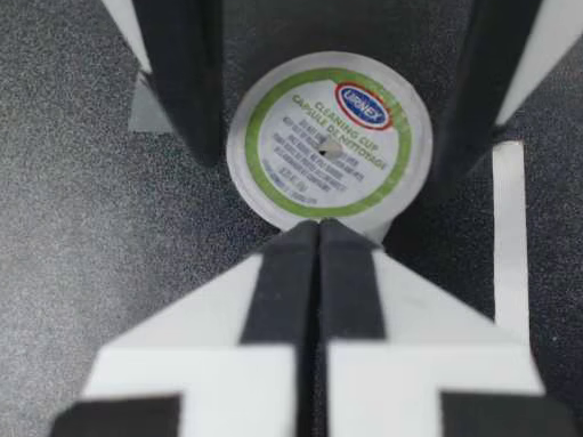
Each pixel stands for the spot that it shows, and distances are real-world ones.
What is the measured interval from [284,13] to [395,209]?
10.0cm

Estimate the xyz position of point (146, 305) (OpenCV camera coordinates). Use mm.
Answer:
(-42, 25, 213)

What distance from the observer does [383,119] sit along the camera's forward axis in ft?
0.61

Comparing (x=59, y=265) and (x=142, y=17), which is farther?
(x=59, y=265)

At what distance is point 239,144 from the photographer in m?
0.19

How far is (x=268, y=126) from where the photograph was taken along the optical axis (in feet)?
0.62

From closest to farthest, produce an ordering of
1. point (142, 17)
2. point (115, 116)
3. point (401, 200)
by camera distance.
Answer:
point (142, 17)
point (401, 200)
point (115, 116)

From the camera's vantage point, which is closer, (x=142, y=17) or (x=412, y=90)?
(x=142, y=17)

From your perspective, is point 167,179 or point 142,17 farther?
point 167,179

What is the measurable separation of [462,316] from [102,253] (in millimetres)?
161

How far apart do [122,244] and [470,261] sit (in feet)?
0.34

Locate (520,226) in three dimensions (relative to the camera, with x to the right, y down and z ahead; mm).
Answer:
(67, 2, 213)

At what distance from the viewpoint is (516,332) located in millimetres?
201

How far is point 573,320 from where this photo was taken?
0.20 m

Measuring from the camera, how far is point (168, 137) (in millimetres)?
233

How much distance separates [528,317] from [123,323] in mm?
116

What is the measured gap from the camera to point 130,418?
6.3 cm

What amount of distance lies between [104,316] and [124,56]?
0.292 feet

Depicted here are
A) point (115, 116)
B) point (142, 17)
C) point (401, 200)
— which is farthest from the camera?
point (115, 116)

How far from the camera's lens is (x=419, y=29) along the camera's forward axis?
0.24 m

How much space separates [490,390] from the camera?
0.212ft

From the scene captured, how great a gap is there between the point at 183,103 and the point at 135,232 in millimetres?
86

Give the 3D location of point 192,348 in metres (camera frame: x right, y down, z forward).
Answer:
(-0.010, 0.013, 0.072)
